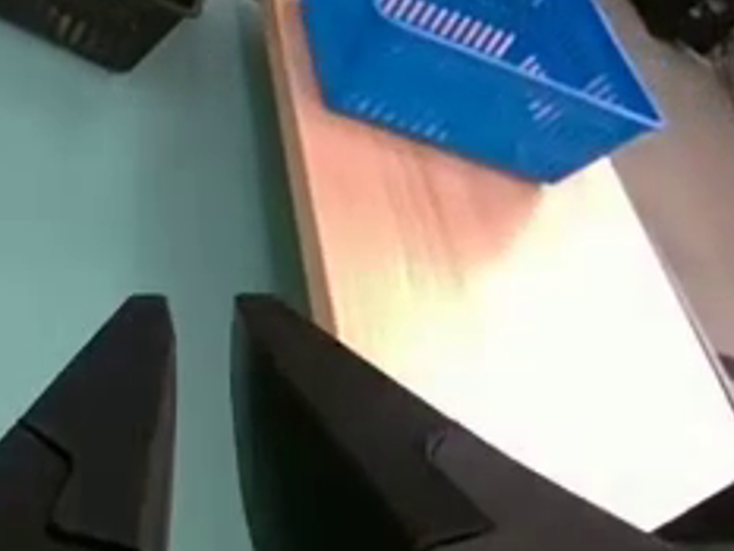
- I'd like the distance from the camera to the point at column 130, row 48. Measure in inches. Return JSON.
- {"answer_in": 17.0}
- Find the distance between the point at column 716, row 58 and the point at column 685, row 240. Measure in inches. Return JSON.
- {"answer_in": 48.9}
- Please compute the straight-line distance between the point at column 244, row 7 and the point at column 130, row 48. Measure in inches. Return JSON.
- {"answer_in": 5.1}
- the point at column 685, row 240 further than 80 inches from cam
Return JSON.
- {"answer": true}
- Give me the range from the camera to the point at column 190, row 99. Measure in inches. Return JSON.
- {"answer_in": 18.5}
- For this image, is the point at column 133, row 335 less than 2 inches away from the camera? Return JSON.
- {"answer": false}
- Would you say the point at column 259, row 187 lies more than 24 inches from where the camera is? Return JSON.
- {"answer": false}
